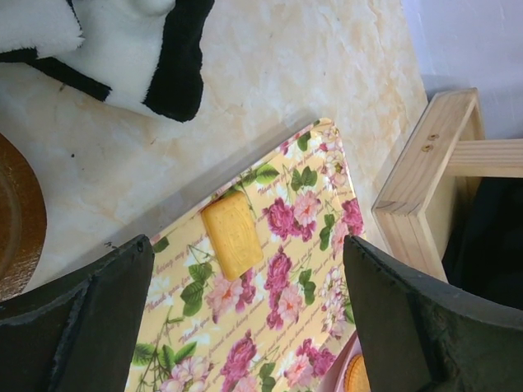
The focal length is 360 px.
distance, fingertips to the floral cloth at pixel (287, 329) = 18 cm
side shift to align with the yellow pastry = left 1 cm
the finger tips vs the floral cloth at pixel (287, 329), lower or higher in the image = higher
